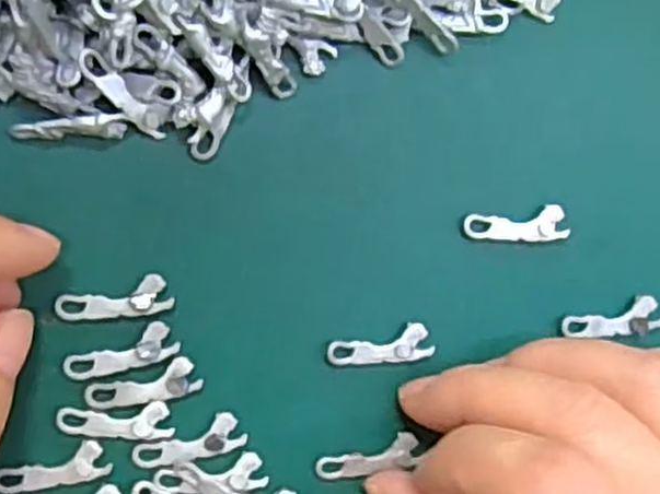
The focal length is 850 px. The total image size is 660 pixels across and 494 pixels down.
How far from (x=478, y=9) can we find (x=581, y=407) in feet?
0.34

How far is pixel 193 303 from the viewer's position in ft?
0.71

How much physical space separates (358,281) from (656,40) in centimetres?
10.7

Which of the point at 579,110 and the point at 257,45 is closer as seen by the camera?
the point at 257,45

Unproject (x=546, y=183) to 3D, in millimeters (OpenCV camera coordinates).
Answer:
(59, -18, 235)

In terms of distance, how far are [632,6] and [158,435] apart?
17.2 centimetres

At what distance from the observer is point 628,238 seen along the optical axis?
242 millimetres

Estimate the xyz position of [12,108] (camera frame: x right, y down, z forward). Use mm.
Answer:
(-78, -34, 206)

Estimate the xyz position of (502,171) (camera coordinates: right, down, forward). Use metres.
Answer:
(0.047, -0.021, 0.233)

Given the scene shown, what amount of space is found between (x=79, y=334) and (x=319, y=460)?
0.07m

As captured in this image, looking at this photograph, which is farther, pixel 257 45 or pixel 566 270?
pixel 566 270

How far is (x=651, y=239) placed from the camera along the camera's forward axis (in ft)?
0.80

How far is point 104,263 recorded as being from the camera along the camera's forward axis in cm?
21.3

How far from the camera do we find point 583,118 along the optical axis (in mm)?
237

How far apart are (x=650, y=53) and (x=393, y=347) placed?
0.11 meters

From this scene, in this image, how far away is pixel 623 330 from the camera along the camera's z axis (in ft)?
0.78

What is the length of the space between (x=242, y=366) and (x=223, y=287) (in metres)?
0.02

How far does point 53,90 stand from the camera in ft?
0.66

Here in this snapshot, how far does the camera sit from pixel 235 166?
21.9 centimetres

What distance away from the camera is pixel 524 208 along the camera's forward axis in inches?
9.19
